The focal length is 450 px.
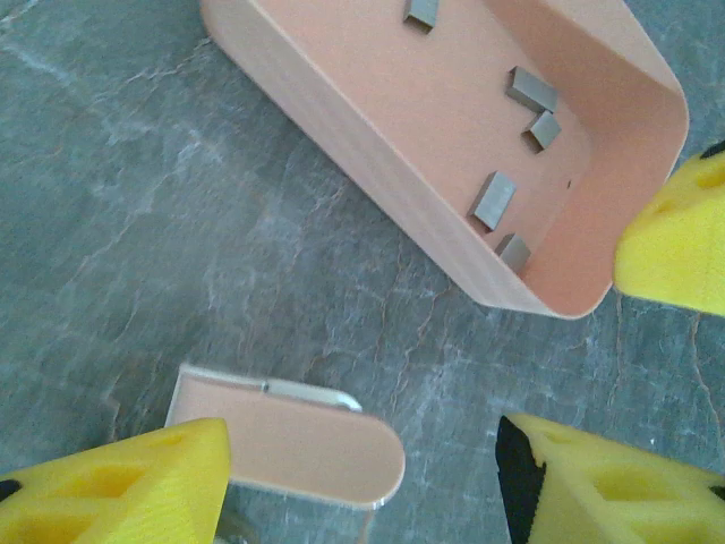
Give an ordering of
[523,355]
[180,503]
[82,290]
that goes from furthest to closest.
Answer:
[523,355] → [82,290] → [180,503]

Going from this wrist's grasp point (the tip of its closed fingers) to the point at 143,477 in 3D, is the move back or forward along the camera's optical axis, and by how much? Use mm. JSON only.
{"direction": "back", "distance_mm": 26}

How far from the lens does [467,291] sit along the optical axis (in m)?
0.182

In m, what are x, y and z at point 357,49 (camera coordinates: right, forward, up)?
(0.000, 0.179, 0.090)

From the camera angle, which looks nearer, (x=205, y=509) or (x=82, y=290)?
(x=205, y=509)

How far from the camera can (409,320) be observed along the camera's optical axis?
0.577 ft

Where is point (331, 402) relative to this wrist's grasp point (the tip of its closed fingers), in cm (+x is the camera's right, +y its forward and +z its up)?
(-1.0, 5.1, -0.7)

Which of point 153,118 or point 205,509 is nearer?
point 205,509

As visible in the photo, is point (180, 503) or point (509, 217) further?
point (509, 217)

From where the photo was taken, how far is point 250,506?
145 mm

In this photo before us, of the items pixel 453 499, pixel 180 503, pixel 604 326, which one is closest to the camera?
pixel 180 503

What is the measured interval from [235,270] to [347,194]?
0.170ft

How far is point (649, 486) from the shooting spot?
2.61 inches

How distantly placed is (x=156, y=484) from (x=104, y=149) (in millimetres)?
115

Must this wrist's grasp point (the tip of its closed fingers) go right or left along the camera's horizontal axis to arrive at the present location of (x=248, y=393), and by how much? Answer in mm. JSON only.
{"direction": "left", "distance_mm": 30}

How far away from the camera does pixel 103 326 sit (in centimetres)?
13.4

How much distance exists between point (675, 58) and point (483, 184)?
183mm

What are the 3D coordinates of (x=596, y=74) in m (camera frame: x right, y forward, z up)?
(0.111, 0.204, 0.092)

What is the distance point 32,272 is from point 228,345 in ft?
0.198

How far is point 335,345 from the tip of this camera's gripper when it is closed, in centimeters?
7.0

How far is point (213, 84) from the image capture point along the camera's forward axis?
0.514ft

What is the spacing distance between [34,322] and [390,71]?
0.509 ft

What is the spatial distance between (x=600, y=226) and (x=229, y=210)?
0.487 ft

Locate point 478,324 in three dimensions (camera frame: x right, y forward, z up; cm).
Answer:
(5.1, 18.9, -2.2)

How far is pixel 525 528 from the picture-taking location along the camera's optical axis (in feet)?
0.258

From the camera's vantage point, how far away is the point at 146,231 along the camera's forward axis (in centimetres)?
14.2

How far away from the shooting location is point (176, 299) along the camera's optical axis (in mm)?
143
